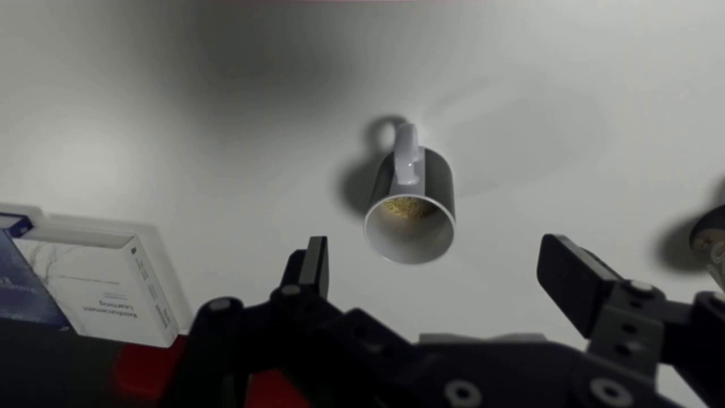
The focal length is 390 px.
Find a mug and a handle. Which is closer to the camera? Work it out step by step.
Mug: at (409, 227), depth ≈ 44.3 cm
Handle: at (406, 151), depth ≈ 34.5 cm
Compare the depths: 34.5 < 44.3
Closer to the camera: handle
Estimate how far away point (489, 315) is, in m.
0.555
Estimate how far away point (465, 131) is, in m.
0.407
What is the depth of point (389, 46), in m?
0.374
